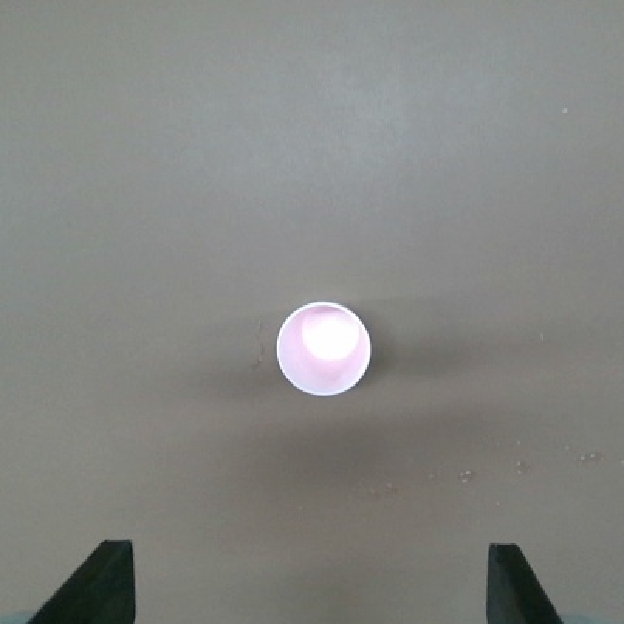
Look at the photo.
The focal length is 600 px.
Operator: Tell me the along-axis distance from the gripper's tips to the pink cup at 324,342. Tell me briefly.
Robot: 39.5 centimetres.
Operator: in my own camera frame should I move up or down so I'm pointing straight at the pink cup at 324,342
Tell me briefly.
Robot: Direction: up.
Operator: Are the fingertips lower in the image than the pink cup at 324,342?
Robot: Yes.
